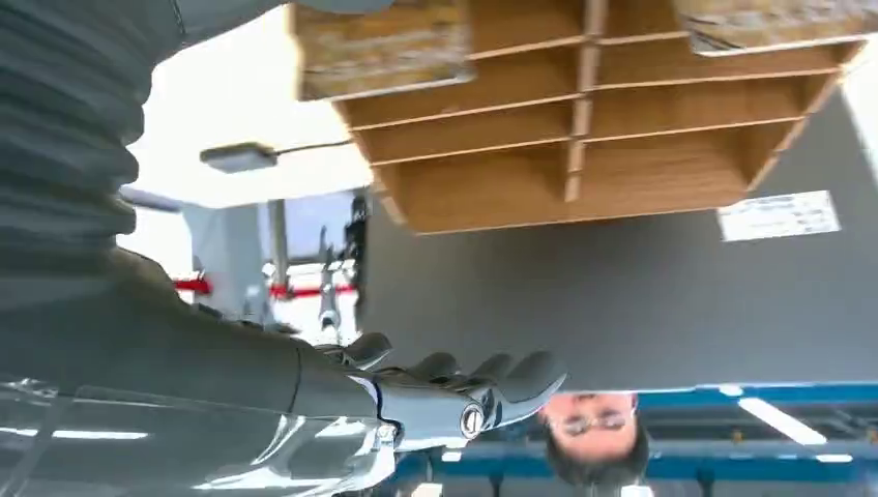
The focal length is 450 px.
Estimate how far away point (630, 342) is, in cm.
29.4
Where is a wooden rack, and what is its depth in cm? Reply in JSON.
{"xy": [605, 124], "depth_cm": 20.8}
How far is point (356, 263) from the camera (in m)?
2.442
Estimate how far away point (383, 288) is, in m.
0.354
